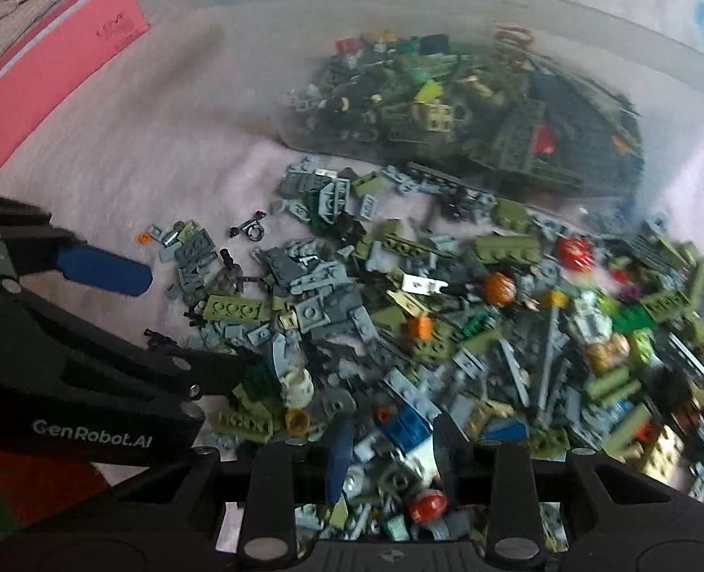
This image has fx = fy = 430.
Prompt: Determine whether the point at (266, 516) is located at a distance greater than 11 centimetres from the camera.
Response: nope

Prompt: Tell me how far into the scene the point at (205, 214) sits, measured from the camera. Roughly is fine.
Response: ~27 centimetres

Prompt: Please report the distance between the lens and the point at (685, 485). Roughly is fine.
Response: ~15 centimetres

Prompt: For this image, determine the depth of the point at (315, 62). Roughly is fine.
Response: ~20 centimetres

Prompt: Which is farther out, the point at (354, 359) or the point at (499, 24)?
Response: the point at (354, 359)

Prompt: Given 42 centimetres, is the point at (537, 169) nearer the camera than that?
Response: yep

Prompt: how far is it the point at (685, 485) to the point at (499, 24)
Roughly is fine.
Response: ~23 centimetres

